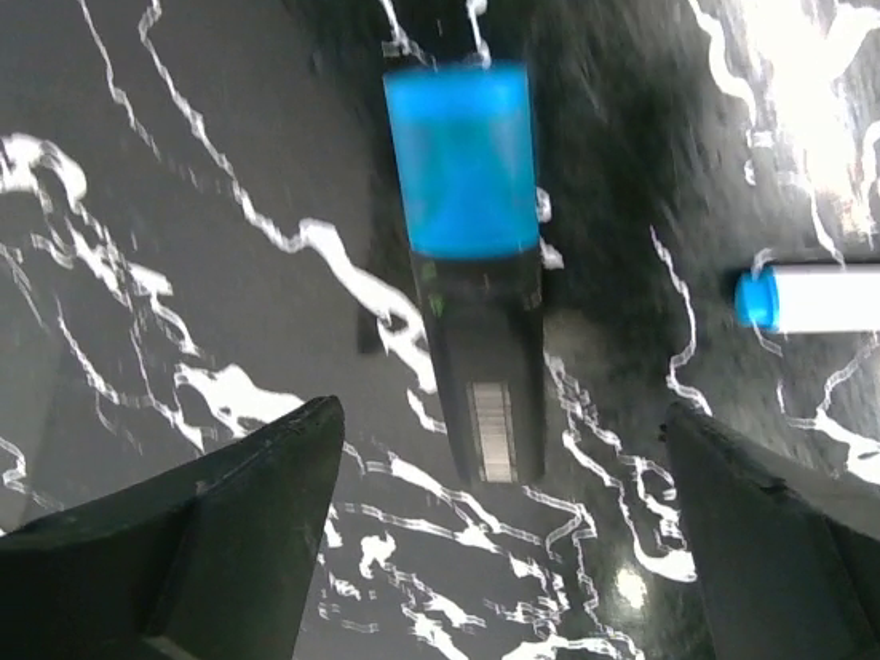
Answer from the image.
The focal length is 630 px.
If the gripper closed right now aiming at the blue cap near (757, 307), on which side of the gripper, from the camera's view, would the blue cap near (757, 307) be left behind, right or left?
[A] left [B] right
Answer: [B] right
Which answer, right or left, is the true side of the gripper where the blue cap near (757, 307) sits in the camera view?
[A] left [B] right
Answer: [B] right
